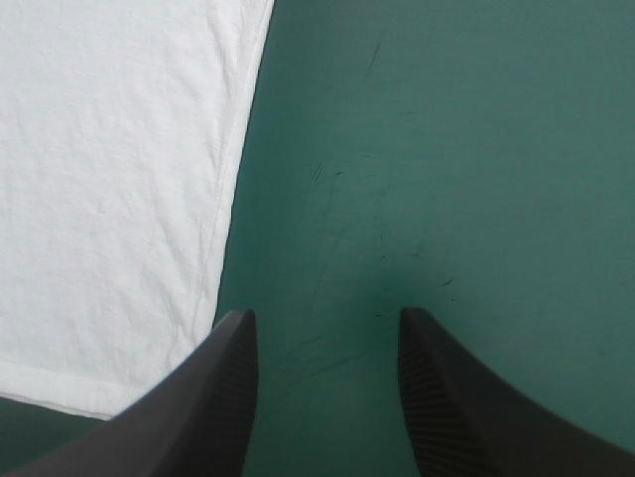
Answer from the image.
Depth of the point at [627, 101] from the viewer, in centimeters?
28.3 cm
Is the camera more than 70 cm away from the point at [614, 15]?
no
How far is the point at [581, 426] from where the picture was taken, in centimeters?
26.5 cm
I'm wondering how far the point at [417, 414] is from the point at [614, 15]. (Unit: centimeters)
29.0 cm
